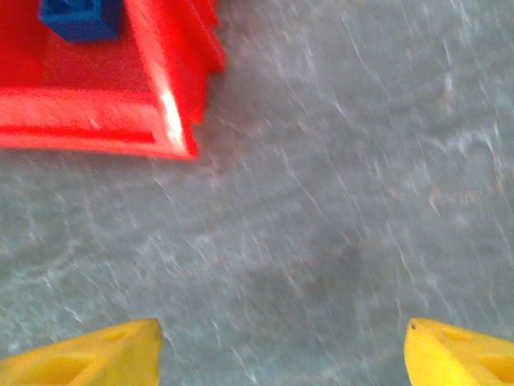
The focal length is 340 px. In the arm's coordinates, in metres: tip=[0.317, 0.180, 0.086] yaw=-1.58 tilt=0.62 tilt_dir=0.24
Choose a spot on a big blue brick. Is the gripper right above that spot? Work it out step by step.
Big blue brick: at (80, 21)
Spot straight below the gripper: (309, 301)
Error right in the image ≈ -0.111 m
Error up in the image ≈ 0.139 m
Image right, in the arm's axes = (cos(yaw), sin(yaw)) = (cos(-1.58), sin(-1.58)) = (-0.009, -1.000)
Image up, in the arm's axes = (-sin(yaw), cos(yaw)) = (1.000, -0.009)
Move = error right · image right + error up · image up = -0.111 · (-0.009, -1.000) + 0.139 · (1.000, -0.009) = (0.140, 0.110) m
Target = tip + move = (0.317, 0.180) + (0.140, 0.110) = (0.457, 0.290) m
Distance to move = √(0.140² + 0.110²) = 0.178 m
Lined up (within 0.02 m)? 0.178 ≥ 0.02, so no
